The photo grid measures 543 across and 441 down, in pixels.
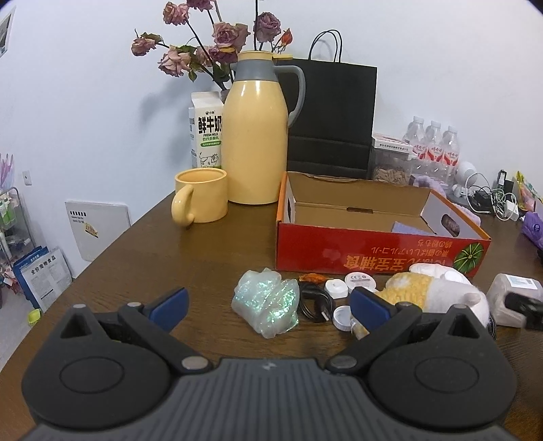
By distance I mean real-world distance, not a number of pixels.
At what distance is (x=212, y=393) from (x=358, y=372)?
3.8 centimetres

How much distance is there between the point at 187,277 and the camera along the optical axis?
12.09 inches

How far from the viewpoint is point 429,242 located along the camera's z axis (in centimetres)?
28.4

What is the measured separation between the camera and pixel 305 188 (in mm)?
506

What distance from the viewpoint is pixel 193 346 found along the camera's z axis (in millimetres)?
215

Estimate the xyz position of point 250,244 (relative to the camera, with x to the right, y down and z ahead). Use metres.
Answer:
(-0.030, 0.027, 0.384)

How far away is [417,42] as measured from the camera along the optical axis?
500 millimetres

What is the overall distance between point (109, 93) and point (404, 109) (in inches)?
38.56

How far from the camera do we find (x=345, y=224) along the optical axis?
45.8 centimetres

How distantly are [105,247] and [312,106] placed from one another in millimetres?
1030

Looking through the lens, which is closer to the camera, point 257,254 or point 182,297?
point 182,297

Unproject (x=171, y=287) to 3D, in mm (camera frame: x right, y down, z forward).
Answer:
(-121, 74, 288)

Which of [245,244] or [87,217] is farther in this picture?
[87,217]

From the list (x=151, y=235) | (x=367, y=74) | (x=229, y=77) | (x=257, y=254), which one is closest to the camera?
(x=257, y=254)

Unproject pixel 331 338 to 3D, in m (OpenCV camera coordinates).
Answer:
(0.061, 0.111, 0.231)

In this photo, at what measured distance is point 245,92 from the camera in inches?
16.91

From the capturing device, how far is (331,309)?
25.4 centimetres

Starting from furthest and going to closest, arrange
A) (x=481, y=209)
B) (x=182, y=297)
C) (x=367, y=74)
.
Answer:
(x=481, y=209) > (x=367, y=74) > (x=182, y=297)

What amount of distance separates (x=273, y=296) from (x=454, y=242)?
10.22 inches

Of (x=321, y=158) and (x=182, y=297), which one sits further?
(x=321, y=158)

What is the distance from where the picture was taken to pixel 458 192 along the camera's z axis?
0.640 metres

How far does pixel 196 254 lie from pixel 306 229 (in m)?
0.165

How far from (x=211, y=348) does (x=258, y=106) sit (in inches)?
15.94
